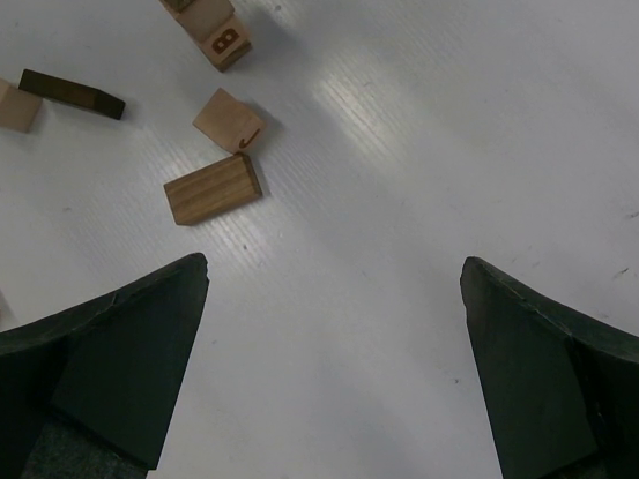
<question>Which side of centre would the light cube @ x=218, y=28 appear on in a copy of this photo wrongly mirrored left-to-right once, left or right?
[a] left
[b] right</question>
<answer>b</answer>
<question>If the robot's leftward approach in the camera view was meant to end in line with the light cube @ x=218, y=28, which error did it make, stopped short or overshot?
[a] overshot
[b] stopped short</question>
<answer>b</answer>
